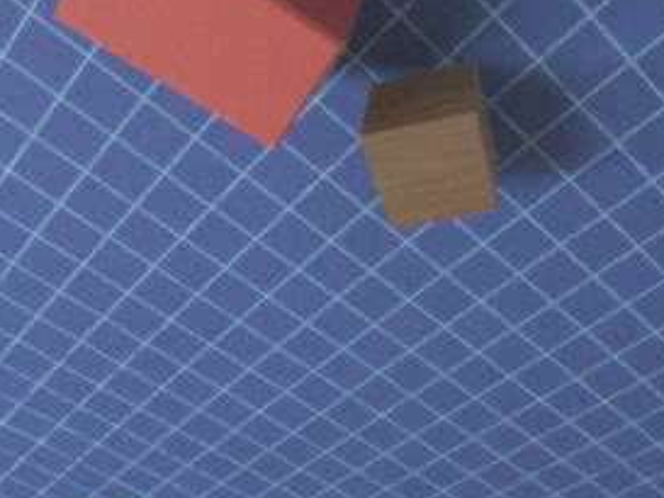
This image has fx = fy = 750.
Check which of the point at (524, 47) and the point at (653, 346) is farther from the camera.
the point at (653, 346)
Check which of the point at (42, 117) and the point at (431, 117) is farther from the camera.
the point at (42, 117)
Check which of the point at (10, 241) and the point at (546, 180) is farther from the camera.
the point at (10, 241)
Please report the distance between the lens and the point at (529, 363). Round it.
32 cm
What's the 3D distance the point at (546, 180) to the point at (42, 117)? Round it.
18 cm
Checking: how far is the point at (10, 241) from the point at (524, 47)? Round it.
22 cm
